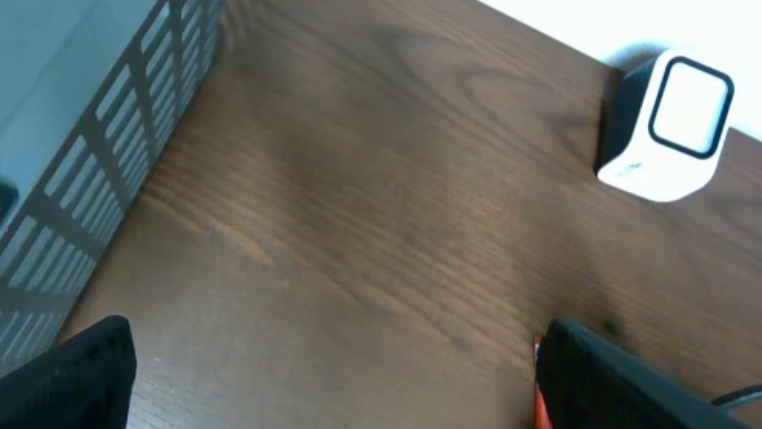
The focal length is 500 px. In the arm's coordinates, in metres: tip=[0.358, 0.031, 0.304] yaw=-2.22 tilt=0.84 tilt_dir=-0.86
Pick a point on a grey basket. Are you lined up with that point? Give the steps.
Grey basket: at (29, 29)
Where the gripper would land if lowered straight down: (236, 351)
Error right in the picture: about -0.193 m
Error up in the picture: about 0.251 m
Picture right, in the arm's axes = (cos(yaw), sin(yaw)) = (cos(-2.22), sin(-2.22)) = (-0.605, -0.797)
Picture up, in the arm's axes = (-sin(yaw), cos(yaw)) = (0.797, -0.605)
Move = error right * picture right + error up * picture up = -0.193 * (-0.605, -0.797) + 0.251 * (0.797, -0.605) = (0.317, 0.002) m
Goal = tip + move = (0.358, 0.031) + (0.317, 0.002) = (0.675, 0.033) m
Distance to move = sqrt(0.317^2 + 0.002^2) = 0.317 m
Lined up (within 0.02 m)? 0.317 >= 0.02, so no
